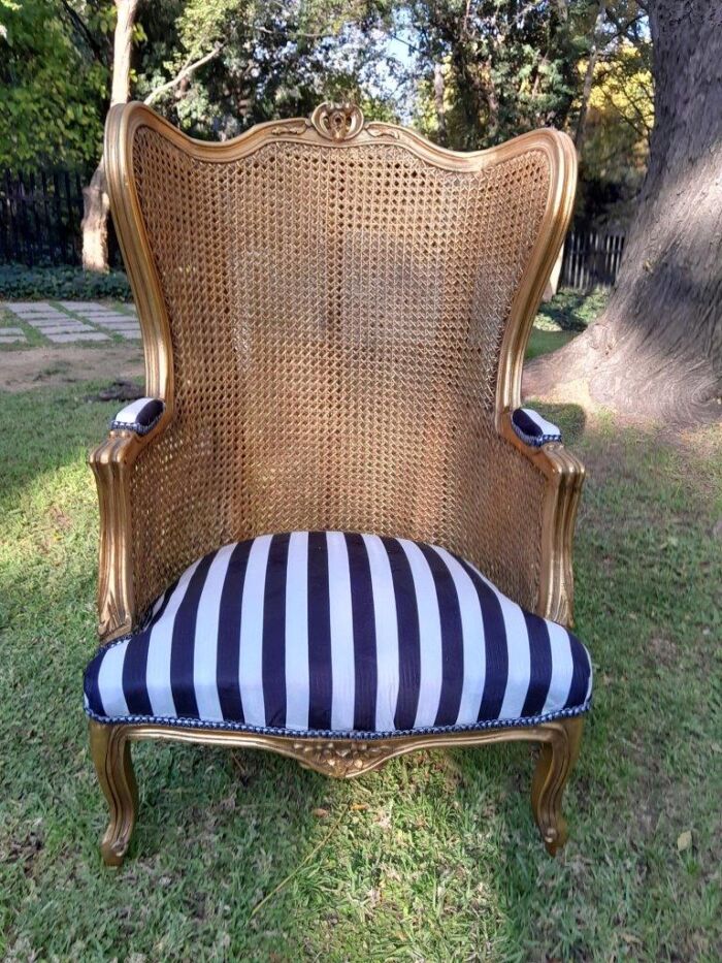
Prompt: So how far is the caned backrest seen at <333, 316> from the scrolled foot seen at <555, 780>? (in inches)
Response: About 32.5 in

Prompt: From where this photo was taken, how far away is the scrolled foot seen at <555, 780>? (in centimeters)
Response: About 137.9 cm

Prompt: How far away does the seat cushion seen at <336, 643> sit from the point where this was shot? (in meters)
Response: About 1.260 m

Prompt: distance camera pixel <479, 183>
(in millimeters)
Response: About 1585 mm

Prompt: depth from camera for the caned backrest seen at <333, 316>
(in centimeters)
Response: About 167.1 cm

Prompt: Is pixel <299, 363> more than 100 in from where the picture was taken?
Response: Nope

